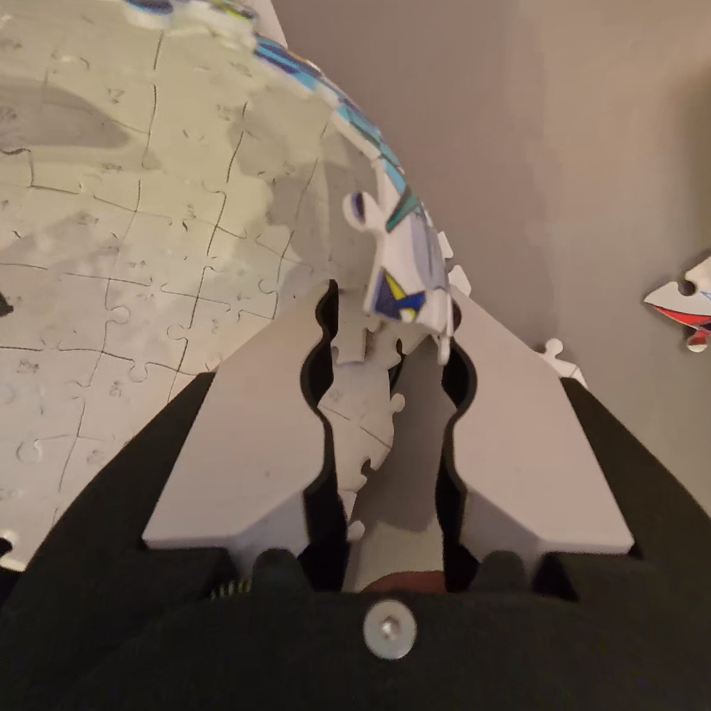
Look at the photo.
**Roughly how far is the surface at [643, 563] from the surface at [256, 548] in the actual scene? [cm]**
5.5 cm

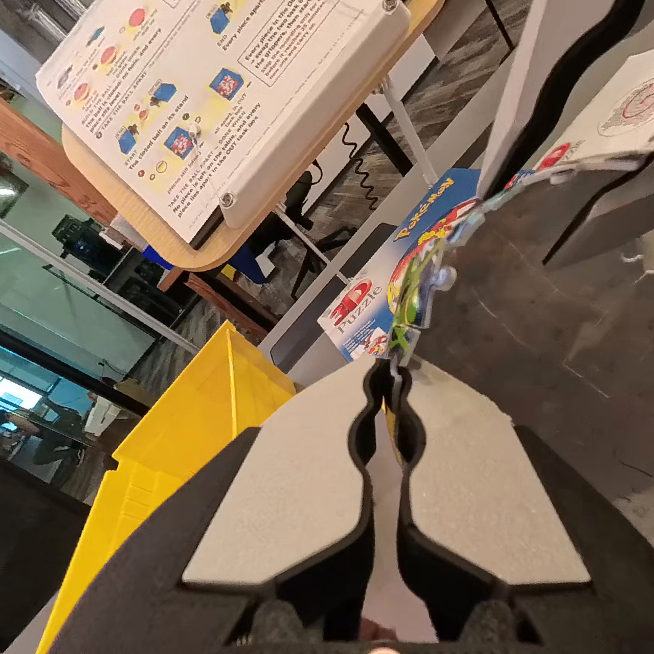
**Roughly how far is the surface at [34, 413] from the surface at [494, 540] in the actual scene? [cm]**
613.9 cm

